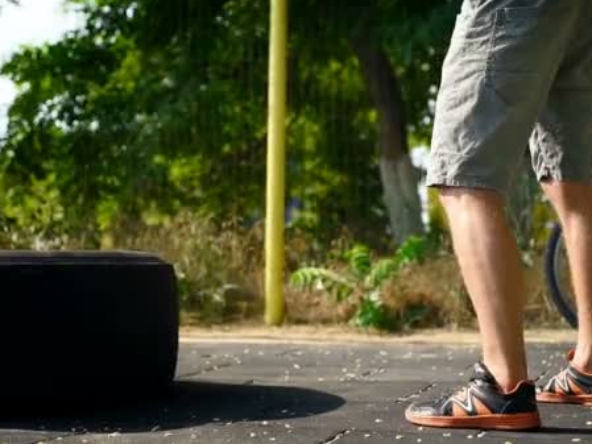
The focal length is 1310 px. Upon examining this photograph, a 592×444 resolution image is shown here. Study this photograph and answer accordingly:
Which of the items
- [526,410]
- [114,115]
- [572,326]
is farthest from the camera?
[114,115]

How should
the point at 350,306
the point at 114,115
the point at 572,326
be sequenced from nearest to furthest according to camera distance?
the point at 572,326, the point at 350,306, the point at 114,115

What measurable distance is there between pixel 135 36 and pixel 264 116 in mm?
1123

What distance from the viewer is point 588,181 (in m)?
3.63

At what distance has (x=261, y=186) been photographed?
8.50 metres

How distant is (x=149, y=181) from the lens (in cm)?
887

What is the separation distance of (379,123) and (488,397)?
6.24 metres

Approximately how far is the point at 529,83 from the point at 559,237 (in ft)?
9.04

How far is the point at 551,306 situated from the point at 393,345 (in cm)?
144

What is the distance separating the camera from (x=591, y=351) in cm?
363

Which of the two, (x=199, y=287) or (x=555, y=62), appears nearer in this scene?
(x=555, y=62)

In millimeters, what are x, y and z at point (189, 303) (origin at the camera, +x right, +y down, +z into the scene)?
(-631, 483, 7759)

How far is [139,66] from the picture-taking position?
916 centimetres

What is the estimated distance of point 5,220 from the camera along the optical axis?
843 centimetres

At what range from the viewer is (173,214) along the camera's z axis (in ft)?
29.5

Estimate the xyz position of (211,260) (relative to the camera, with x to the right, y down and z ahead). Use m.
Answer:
(-0.51, 0.23, 7.94)

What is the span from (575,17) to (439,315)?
395 cm

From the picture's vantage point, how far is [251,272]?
26.1 feet

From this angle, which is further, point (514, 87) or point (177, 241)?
point (177, 241)

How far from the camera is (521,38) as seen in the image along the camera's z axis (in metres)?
3.18

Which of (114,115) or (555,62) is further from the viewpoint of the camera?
(114,115)

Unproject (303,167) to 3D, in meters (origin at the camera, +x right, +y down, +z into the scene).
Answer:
(0.06, -0.38, 9.13)

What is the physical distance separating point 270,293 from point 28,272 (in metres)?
3.71
